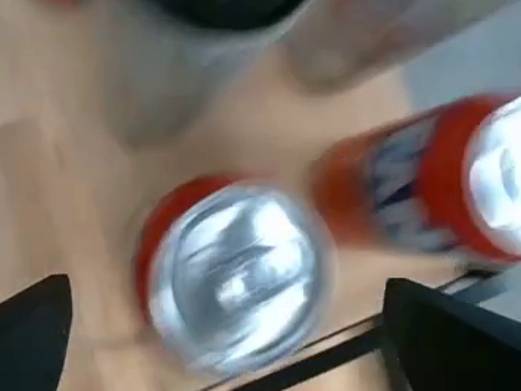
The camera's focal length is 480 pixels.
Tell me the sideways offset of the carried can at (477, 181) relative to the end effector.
3.3 inches to the right.
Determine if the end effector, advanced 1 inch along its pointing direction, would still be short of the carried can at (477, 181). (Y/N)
Y.
